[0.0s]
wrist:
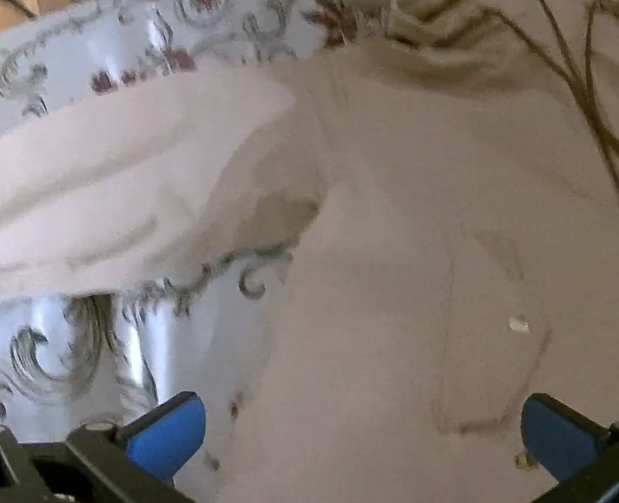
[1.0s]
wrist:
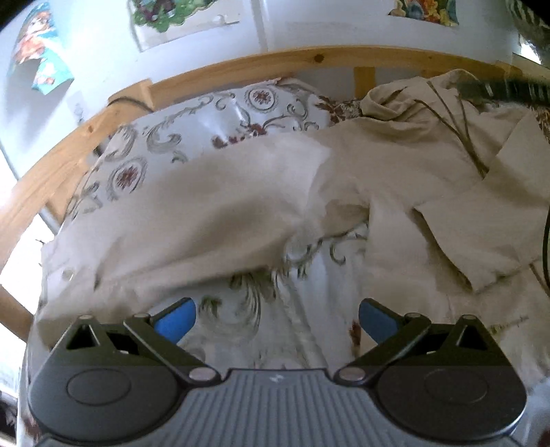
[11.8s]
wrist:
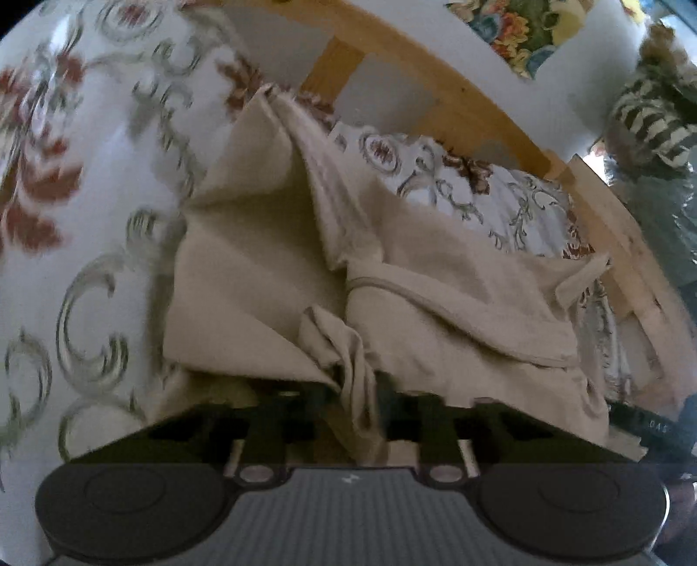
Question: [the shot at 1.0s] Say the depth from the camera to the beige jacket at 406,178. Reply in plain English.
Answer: In camera coordinates, the beige jacket at 406,178 has a depth of 36.9 centimeters.

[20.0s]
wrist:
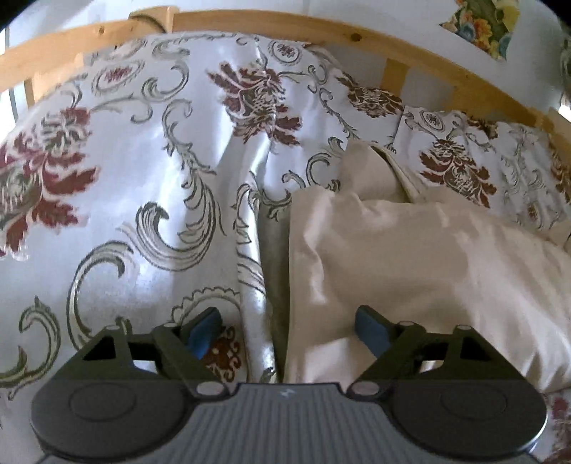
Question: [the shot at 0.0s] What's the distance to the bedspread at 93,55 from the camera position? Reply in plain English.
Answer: The bedspread at 93,55 lies at roughly 41.0 centimeters from the camera.

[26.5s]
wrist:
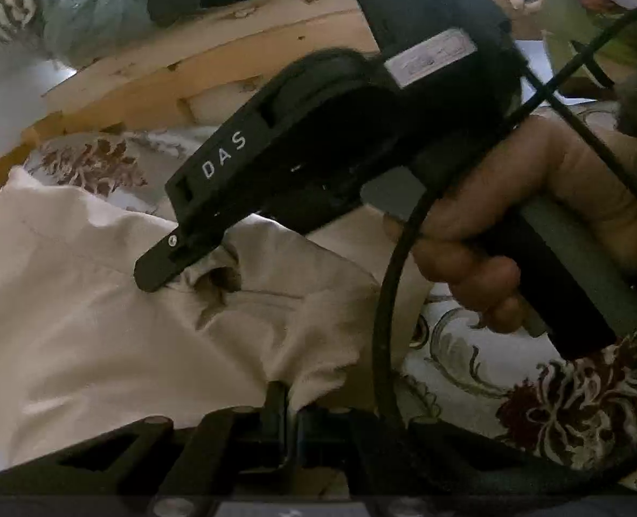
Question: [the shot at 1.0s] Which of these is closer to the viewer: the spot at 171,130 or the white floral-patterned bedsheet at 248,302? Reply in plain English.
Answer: Looking at the spot at 171,130 and the white floral-patterned bedsheet at 248,302, the camera sits closer to the white floral-patterned bedsheet at 248,302.

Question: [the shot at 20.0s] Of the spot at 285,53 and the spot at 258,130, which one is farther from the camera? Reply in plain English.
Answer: Measured from the camera, the farther of the spot at 258,130 and the spot at 285,53 is the spot at 285,53.

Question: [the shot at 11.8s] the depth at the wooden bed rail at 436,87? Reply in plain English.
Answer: The wooden bed rail at 436,87 lies at roughly 37.9 centimeters from the camera.

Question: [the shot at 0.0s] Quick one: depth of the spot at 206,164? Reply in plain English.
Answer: The spot at 206,164 is at a depth of 37.3 centimeters.

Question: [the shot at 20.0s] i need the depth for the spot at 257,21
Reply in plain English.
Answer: Along the camera's viewing axis, the spot at 257,21 is 38.7 centimeters out.

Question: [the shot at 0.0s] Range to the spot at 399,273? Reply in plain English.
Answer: Seen from the camera, the spot at 399,273 lies at a depth of 32.8 centimeters.

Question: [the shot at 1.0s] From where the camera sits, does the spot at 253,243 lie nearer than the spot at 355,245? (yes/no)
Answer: Yes.

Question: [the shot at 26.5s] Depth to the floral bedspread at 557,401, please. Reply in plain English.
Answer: The distance between the lens and the floral bedspread at 557,401 is 17.9 centimeters.

